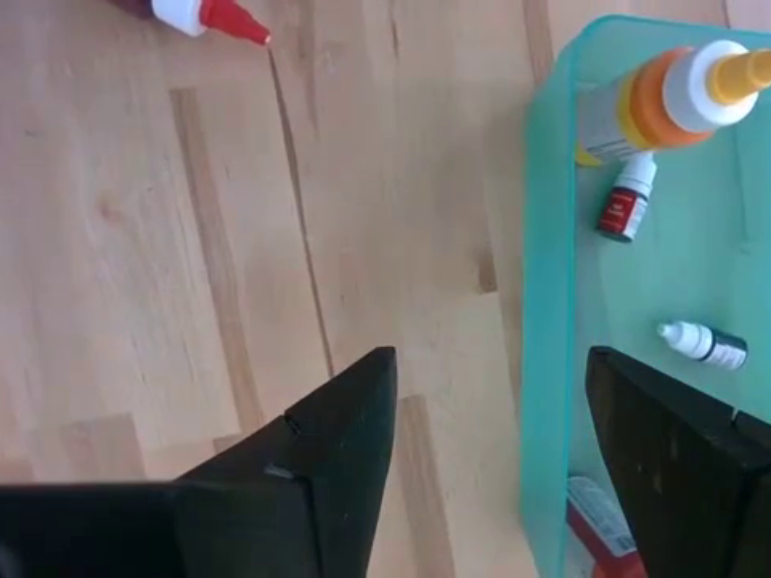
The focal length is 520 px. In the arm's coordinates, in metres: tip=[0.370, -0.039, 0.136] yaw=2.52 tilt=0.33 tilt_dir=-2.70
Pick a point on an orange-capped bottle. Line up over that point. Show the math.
Orange-capped bottle: pixel (681, 97)
Spot straight below the gripper: (426, 304)
Offset right in the picture ≈ 0.074 m
Offset up in the picture ≈ 0.077 m
Picture right, in the arm's axes = (cos(yaw), sin(yaw)) = (cos(2.52), sin(2.52)) = (-0.813, 0.582)
Picture up, in the arm's axes = (-sin(yaw), cos(yaw)) = (-0.582, -0.813)
Move = offset right × picture right + offset up × picture up = 0.074 × (-0.813, 0.582) + 0.077 × (-0.582, -0.813) = (-0.105, -0.020) m
Goal = tip + move = (0.370, -0.039) + (-0.105, -0.020) = (0.265, -0.059) m
Length of the move = √((-0.105)² + (-0.020)²) = 0.107 m
Already lined up (within 0.02 m)? 0.107 ≥ 0.02, so no
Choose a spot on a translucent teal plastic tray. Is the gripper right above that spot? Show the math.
Translucent teal plastic tray: pixel (540, 320)
Spot straight below the gripper: (426, 304)
Offset right in the picture ≈ 0.057 m
Offset up in the picture ≈ -0.009 m
Picture right, in the arm's axes = (cos(yaw), sin(yaw)) = (cos(2.52), sin(2.52)) = (-0.813, 0.582)
Picture up, in the arm's axes = (-sin(yaw), cos(yaw)) = (-0.582, -0.813)
Move = offset right × picture right + offset up × picture up = 0.057 × (-0.813, 0.582) + (-0.009) × (-0.582, -0.813) = (-0.041, 0.040) m
Goal = tip + move = (0.370, -0.039) + (-0.041, 0.040) = (0.329, 0.001) m
Length of the move = √((-0.041)² + 0.040²) = 0.057 m
Lined up (within 0.02 m)? 0.057 ≥ 0.02, so no
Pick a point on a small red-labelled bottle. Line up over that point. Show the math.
Small red-labelled bottle: pixel (627, 206)
Spot straight below the gripper: (426, 304)
Offset right in the picture ≈ 0.096 m
Offset up in the picture ≈ 0.048 m
Picture right, in the arm's axes = (cos(yaw), sin(yaw)) = (cos(2.52), sin(2.52)) = (-0.813, 0.582)
Picture up, in the arm's axes = (-sin(yaw), cos(yaw)) = (-0.582, -0.813)
Move = offset right × picture right + offset up × picture up = 0.096 × (-0.813, 0.582) + 0.048 × (-0.582, -0.813) = (-0.106, 0.017) m
Goal = tip + move = (0.370, -0.039) + (-0.106, 0.017) = (0.264, -0.022) m
Length of the move = √((-0.106)² + 0.017²) = 0.107 m
Already lined up (within 0.02 m)? 0.107 ≥ 0.02, so no
